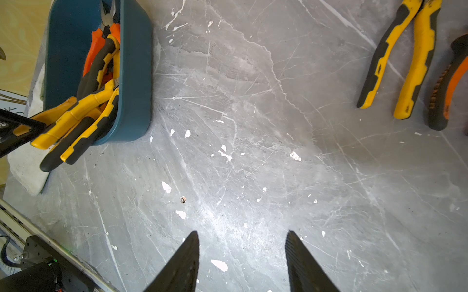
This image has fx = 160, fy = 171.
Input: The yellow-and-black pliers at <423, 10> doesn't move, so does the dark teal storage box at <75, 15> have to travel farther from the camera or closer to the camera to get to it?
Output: closer
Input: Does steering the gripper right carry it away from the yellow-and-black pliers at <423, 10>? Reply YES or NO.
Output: NO
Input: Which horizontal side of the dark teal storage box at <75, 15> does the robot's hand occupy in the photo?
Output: right
